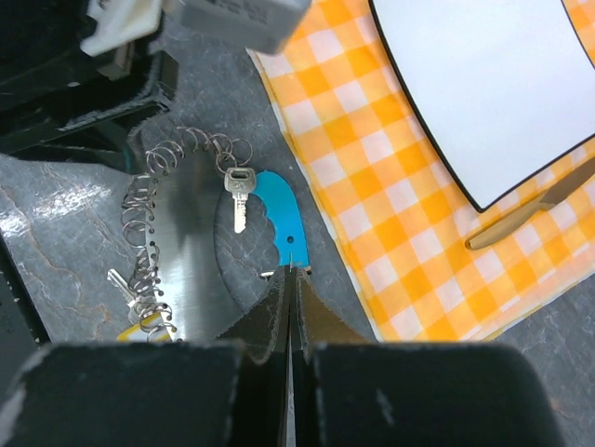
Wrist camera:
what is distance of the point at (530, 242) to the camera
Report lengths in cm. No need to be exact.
Its depth is about 36 centimeters.
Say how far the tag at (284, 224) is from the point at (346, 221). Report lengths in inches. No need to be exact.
I get 2 inches.
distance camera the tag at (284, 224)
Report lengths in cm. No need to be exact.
Maybe 30 centimeters.
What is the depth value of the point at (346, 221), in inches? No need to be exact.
Depth: 12 inches.
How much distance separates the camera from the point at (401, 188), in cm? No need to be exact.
Somewhere near 33 centimeters.
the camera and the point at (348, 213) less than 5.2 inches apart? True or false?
False.
